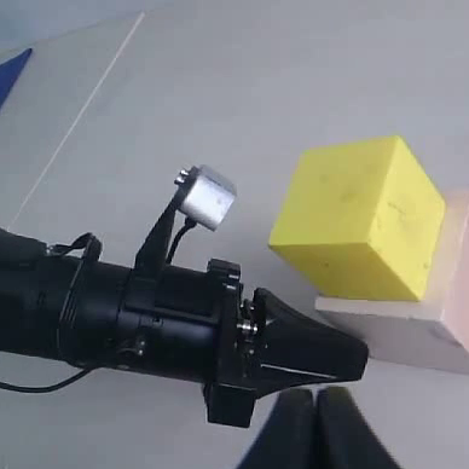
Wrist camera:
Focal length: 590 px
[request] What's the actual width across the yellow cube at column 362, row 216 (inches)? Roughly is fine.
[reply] About 3in
